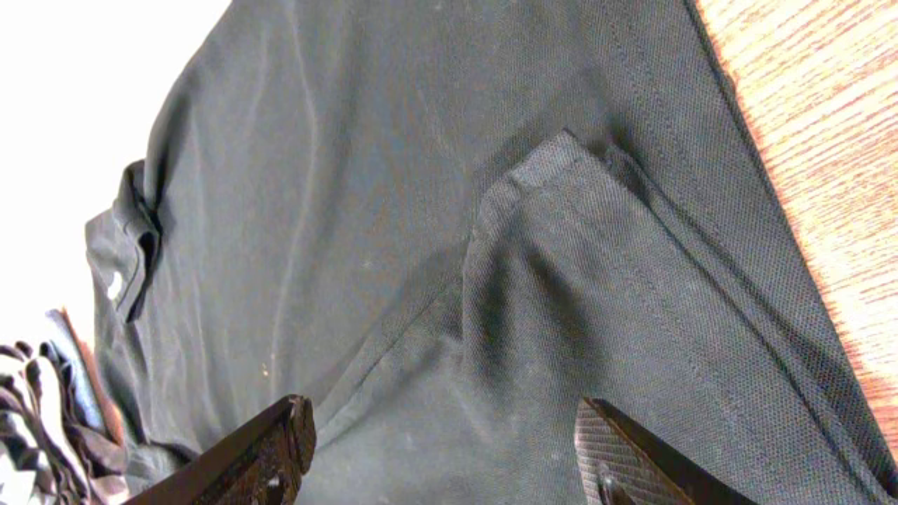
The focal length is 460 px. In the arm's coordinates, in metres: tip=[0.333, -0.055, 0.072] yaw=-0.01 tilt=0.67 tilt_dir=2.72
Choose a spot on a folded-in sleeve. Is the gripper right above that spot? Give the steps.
Folded-in sleeve: pixel (561, 169)
Spot straight below the gripper: (583, 317)
Error right in the picture ~ -0.011 m
Error up in the picture ~ 0.052 m
Picture right, in the arm's axes = (cos(yaw), sin(yaw)) = (cos(-0.01), sin(-0.01)) = (1.000, -0.010)
Picture up, in the arm's axes = (-sin(yaw), cos(yaw)) = (0.010, 1.000)
Move = error right * picture right + error up * picture up = -0.011 * (1.000, -0.010) + 0.052 * (0.010, 1.000) = (-0.010, 0.052) m
New position = tip + move = (0.333, -0.055) + (-0.010, 0.052) = (0.323, -0.003) m
Distance to move = sqrt((-0.010)**2 + 0.052**2) = 0.053 m
Lined up (within 0.02 m)? 0.053 >= 0.02, so no
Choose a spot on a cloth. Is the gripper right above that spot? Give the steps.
Cloth: pixel (423, 211)
Spot straight below the gripper: (583, 317)
Error right in the picture ~ -0.074 m
Error up in the picture ~ 0.034 m
Picture right, in the arm's axes = (cos(yaw), sin(yaw)) = (cos(-0.01), sin(-0.01)) = (1.000, -0.010)
Picture up, in the arm's axes = (-sin(yaw), cos(yaw)) = (0.010, 1.000)
Move = error right * picture right + error up * picture up = -0.074 * (1.000, -0.010) + 0.034 * (0.010, 1.000) = (-0.074, 0.035) m
New position = tip + move = (0.333, -0.055) + (-0.074, 0.035) = (0.259, -0.020) m
Distance to move = sqrt((-0.074)**2 + 0.035**2) = 0.082 m
Lined up (within 0.02 m)? 0.082 >= 0.02, so no
